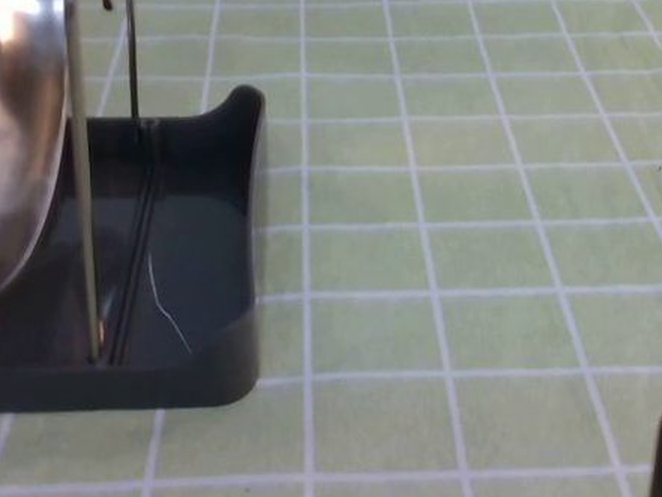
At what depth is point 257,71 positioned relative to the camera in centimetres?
48.5

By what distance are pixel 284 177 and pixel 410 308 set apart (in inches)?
3.81

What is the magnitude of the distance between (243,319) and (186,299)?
53 mm

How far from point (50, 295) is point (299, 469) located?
0.127 metres

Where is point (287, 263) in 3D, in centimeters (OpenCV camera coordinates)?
(-1.8, 0.6, 37.9)

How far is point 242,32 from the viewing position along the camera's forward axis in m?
0.512

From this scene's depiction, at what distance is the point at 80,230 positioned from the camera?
389 mm

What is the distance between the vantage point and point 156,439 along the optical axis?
31.5cm

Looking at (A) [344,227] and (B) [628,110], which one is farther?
(B) [628,110]

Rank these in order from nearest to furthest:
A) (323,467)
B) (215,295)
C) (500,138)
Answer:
(323,467), (215,295), (500,138)

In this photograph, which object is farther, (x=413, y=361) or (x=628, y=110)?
(x=628, y=110)

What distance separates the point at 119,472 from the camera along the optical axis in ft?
1.003

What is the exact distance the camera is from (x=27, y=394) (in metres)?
0.316

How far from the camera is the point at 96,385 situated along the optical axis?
31.3cm

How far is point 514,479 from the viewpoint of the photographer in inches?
12.13

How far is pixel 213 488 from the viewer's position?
302 mm

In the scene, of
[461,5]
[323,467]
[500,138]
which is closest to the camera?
[323,467]

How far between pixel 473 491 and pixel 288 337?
0.300ft

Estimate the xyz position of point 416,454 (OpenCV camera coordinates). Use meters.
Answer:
(0.029, 0.071, 0.314)

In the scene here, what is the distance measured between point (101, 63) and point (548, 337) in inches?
10.92

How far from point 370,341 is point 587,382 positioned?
0.083m

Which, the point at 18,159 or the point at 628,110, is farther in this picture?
the point at 628,110

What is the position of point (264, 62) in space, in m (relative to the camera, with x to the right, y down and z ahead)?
(-0.036, -0.101, 0.492)
